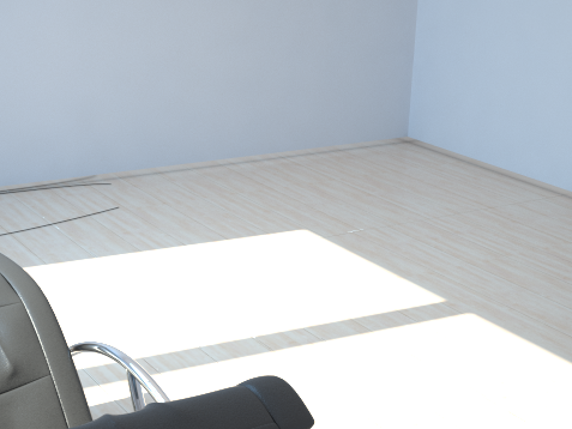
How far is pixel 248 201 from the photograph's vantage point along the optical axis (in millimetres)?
6500

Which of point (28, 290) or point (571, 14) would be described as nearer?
point (28, 290)

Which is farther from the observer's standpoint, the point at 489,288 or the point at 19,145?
the point at 19,145

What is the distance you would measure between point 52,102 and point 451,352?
3210 mm

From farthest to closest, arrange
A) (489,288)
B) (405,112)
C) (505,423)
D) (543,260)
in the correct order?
(405,112) > (543,260) > (489,288) > (505,423)

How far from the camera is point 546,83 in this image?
6.89 metres

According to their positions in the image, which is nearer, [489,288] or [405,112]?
[489,288]

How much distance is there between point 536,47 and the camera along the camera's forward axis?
6925mm

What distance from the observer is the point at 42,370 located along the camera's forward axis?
2.99 m

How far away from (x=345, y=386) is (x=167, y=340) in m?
0.83

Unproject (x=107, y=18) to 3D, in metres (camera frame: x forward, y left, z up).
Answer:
(6.58, 1.09, 1.20)

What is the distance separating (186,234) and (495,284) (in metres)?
1.72

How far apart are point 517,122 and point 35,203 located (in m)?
3.20

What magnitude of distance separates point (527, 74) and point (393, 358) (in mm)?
3236

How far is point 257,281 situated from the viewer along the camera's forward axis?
522cm

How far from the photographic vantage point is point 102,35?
659 centimetres

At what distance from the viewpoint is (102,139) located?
6776 millimetres

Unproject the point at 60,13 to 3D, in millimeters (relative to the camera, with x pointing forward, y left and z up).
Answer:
(6410, 1341, 1192)

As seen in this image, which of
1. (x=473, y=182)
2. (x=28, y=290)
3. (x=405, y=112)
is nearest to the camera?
(x=28, y=290)

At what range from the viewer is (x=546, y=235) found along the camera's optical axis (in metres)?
6.07

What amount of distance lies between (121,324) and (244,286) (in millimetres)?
717

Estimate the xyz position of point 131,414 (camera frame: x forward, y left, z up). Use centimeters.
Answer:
(192, 28, -36)

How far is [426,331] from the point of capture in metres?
4.69
